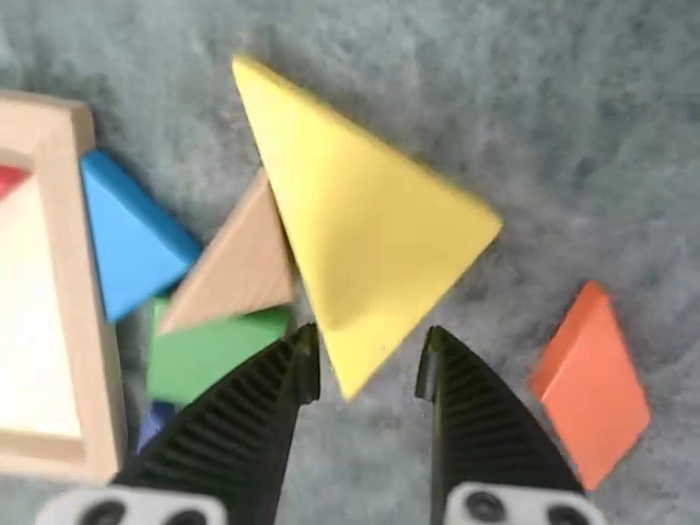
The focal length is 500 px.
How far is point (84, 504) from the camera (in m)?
0.069
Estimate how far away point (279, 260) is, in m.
0.120
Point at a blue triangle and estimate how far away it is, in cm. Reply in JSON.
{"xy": [144, 251], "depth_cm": 12.0}
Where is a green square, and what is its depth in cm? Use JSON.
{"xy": [193, 358], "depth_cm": 13.6}
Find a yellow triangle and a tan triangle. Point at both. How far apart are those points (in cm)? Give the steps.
Yellow triangle: at (383, 235), depth ≈ 11.2 cm
Tan triangle: at (242, 276), depth ≈ 12.3 cm
Difference in the image plane ≈ 3.5 cm
Depth difference = 12.3 − 11.2 = 1.1 cm
Straight-line distance = √(difference in the image plane² + depth difference²) = √(3.5² + 1.1²) = 3.7 cm
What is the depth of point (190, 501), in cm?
7.1
